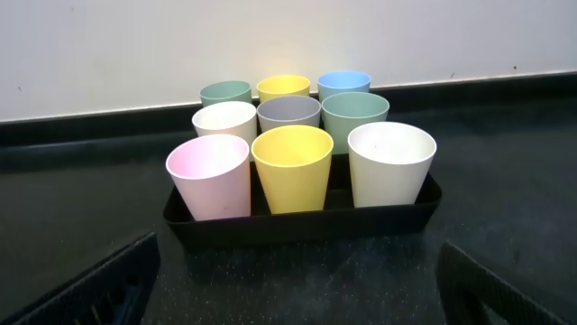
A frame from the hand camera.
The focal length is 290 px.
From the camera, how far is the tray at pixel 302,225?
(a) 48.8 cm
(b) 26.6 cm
b

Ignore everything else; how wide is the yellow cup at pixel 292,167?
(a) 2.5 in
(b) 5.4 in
a

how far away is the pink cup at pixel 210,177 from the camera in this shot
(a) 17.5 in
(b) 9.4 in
b

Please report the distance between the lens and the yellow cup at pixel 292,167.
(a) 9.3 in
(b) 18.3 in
a

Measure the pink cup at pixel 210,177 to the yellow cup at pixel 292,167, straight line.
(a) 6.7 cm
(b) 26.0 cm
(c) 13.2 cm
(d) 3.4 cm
a

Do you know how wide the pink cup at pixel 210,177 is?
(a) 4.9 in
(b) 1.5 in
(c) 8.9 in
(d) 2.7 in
d

